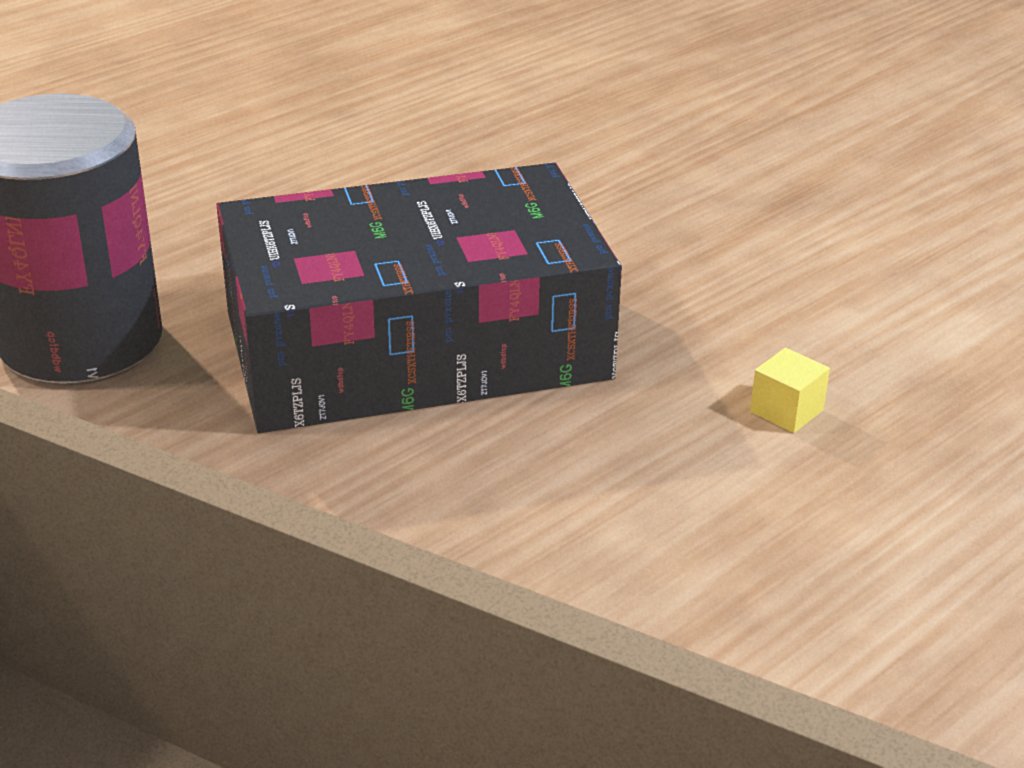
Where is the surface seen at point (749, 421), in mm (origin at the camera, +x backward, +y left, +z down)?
(-701, -103, 16)

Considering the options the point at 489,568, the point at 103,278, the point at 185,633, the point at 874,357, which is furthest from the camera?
the point at 874,357

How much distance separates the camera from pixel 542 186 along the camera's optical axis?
2.446 ft

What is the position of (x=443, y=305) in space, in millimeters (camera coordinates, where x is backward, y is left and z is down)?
(-677, 29, -33)

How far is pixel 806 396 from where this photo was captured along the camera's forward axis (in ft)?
2.26

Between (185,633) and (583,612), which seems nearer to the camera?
(583,612)

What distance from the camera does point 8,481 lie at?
51.0cm

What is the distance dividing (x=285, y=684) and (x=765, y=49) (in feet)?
2.15

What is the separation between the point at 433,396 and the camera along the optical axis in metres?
0.70

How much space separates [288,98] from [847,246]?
0.35 metres

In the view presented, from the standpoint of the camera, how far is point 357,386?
2.260ft

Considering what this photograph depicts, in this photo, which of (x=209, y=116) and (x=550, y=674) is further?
(x=209, y=116)

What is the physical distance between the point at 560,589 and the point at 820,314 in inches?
9.18

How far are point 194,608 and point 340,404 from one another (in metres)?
0.21

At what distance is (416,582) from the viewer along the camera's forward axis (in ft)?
1.44

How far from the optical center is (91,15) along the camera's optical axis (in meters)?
1.05

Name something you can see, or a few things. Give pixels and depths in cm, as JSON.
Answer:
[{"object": "block", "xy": [789, 390], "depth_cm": 68.5}]

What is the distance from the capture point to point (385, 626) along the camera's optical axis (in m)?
0.45
